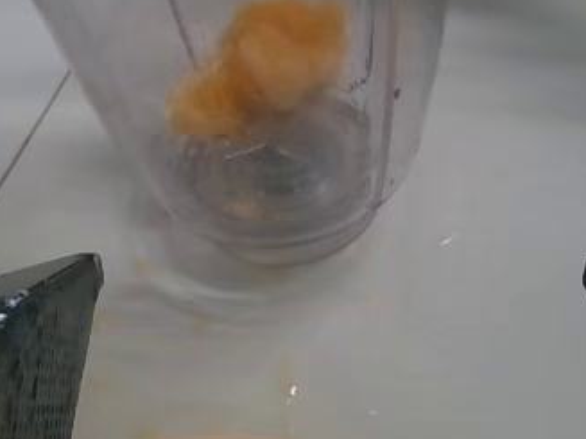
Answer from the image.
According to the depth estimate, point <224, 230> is 25.7cm from the camera.
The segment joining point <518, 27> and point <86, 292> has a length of 27.4cm.
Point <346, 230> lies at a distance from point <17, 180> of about 14.4cm.
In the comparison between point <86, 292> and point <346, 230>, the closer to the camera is point <86, 292>.
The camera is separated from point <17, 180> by 29.4cm.
